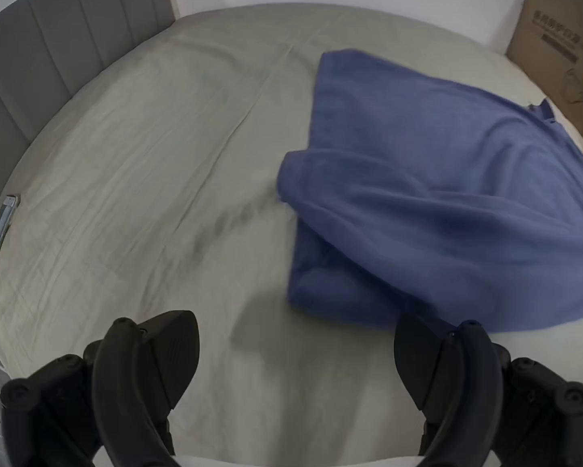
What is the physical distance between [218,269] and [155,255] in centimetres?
5.1

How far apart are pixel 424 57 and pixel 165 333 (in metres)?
0.526

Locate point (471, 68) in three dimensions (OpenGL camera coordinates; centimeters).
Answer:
(39.7, 35.1, -30.7)

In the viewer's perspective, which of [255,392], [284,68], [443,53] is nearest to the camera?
[255,392]

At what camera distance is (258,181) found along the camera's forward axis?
0.556ft

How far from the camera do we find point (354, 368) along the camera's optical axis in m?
0.112

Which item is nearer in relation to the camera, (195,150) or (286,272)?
(286,272)

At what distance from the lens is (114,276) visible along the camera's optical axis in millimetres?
138

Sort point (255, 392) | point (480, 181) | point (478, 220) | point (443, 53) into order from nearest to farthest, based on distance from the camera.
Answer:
point (255, 392) → point (478, 220) → point (480, 181) → point (443, 53)

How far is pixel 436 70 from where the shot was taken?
27.5 centimetres

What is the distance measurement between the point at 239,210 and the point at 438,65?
44.4cm

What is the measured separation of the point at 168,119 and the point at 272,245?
19.9cm

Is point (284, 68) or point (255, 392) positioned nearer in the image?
point (255, 392)

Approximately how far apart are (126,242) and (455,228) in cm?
24.3

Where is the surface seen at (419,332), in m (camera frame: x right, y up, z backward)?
(0.052, -0.042, -0.080)

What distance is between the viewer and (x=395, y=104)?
21.6 centimetres

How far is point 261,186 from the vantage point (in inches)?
6.60

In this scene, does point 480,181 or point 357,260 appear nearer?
point 357,260

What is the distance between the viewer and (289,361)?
4.55 inches

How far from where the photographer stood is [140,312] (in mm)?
127

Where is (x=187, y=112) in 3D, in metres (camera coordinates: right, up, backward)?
(-0.120, 0.134, -0.218)

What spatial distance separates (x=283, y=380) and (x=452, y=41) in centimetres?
88.4

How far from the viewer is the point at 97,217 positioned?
16.1 centimetres
